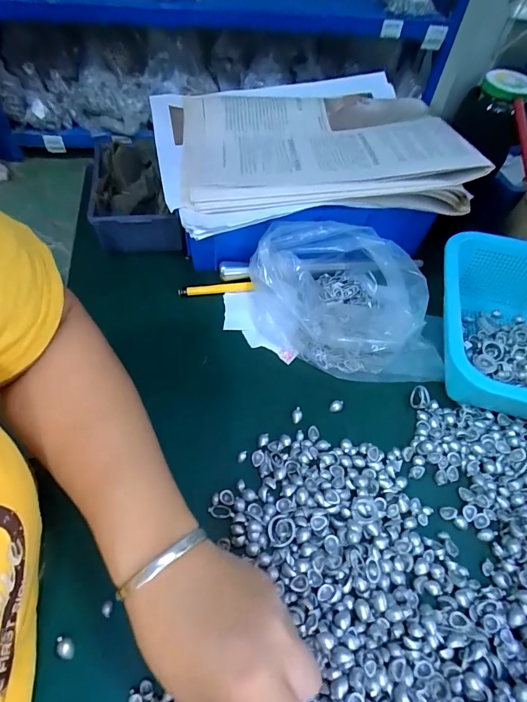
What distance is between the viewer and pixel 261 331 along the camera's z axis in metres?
0.389

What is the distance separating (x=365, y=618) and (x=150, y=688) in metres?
0.140

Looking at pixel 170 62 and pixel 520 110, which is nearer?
pixel 520 110

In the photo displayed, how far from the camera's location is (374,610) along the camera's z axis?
0.261 meters

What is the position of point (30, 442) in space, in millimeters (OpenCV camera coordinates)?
(-146, 57, 242)

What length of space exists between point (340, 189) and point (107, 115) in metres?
2.182

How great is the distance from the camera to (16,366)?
0.228 meters

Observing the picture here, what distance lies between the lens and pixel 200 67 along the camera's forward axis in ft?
5.675

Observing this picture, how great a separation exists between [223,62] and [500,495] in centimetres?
194.8

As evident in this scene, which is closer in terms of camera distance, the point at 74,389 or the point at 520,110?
the point at 74,389

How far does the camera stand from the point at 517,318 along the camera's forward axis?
416 mm

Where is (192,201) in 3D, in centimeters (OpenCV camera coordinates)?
(-6.2, -13.1, 33.9)

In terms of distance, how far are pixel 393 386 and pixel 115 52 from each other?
90.88 inches

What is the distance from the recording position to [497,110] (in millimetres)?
384

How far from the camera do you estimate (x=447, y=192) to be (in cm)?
35.8

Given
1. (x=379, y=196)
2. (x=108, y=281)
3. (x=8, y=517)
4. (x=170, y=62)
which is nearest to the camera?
(x=8, y=517)

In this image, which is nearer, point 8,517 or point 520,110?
point 8,517

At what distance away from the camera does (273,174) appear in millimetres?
356

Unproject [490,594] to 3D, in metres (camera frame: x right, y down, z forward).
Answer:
(0.160, 0.172, 0.273)

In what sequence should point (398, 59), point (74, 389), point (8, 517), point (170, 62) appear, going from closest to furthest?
point (8, 517) → point (74, 389) → point (398, 59) → point (170, 62)

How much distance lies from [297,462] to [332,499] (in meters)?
0.039

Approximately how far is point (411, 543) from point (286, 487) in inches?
3.92

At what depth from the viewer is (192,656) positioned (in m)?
0.187
